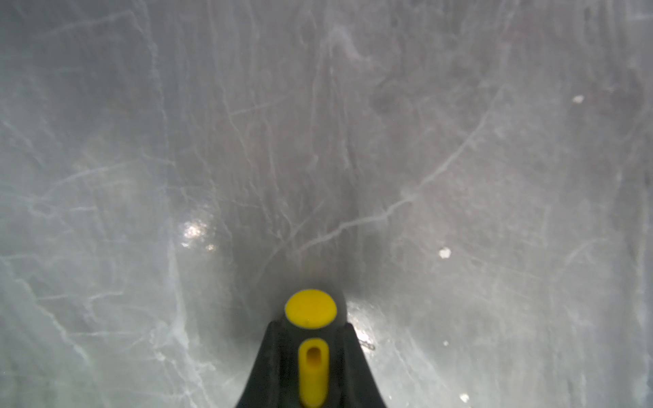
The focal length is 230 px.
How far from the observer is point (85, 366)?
93 mm

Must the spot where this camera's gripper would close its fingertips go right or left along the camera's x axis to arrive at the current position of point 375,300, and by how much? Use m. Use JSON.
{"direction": "right", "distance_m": 0.026}

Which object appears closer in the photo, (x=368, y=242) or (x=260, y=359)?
(x=260, y=359)

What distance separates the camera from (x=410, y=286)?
3.68 inches

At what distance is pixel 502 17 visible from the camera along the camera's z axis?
0.079m

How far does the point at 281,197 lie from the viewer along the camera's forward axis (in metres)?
0.085

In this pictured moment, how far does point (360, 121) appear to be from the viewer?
0.270 feet

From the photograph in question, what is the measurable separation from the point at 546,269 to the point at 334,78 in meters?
0.113

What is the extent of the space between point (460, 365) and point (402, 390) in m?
0.028

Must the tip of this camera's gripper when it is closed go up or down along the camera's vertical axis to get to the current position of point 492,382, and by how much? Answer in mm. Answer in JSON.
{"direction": "down", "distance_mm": 24}

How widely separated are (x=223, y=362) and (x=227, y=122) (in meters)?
0.091

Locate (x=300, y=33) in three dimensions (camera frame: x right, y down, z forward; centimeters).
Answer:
(-0.5, -5.5, 7.7)

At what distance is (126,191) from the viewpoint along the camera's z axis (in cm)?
8.3

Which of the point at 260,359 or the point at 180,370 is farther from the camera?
the point at 180,370

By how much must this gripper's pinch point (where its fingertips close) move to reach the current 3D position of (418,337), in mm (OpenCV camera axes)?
(46, 2, 3)

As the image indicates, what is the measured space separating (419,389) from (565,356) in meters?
0.067

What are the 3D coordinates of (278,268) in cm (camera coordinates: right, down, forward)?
(-1.4, 2.3, 9.0)

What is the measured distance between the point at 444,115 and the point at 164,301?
0.126 metres

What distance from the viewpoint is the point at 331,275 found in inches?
3.59

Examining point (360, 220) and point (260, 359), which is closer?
point (260, 359)

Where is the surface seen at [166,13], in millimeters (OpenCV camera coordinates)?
(-48, -59, 74)

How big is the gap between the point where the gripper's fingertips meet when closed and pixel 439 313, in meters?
0.055

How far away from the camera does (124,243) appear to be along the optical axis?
85 mm

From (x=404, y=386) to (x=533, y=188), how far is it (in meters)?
0.095

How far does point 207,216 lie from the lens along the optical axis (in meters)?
0.085
